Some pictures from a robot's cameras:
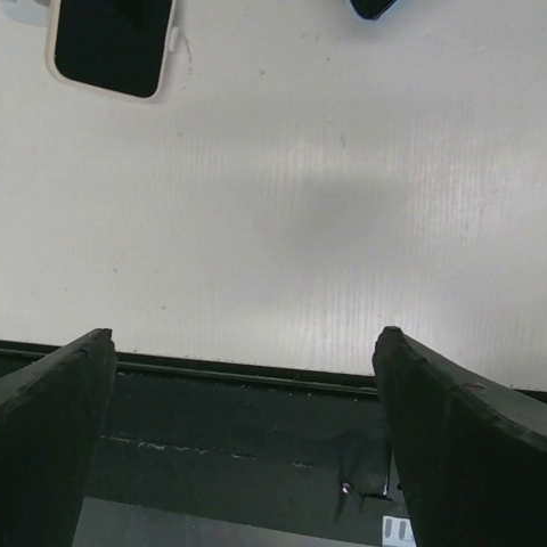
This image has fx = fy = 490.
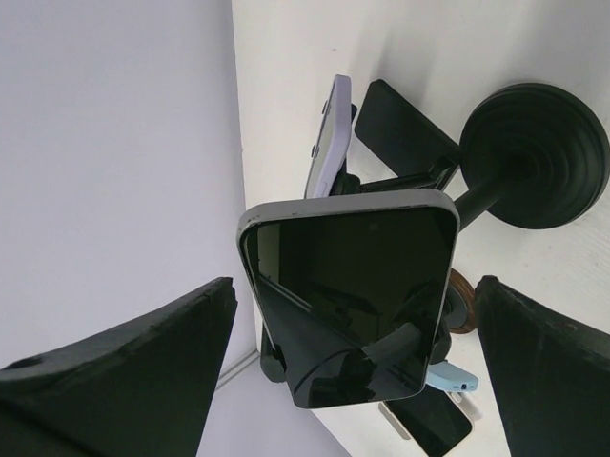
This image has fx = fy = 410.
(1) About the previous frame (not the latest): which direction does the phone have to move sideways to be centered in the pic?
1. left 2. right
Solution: 2. right
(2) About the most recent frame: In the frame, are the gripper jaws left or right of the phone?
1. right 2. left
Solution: 2. left
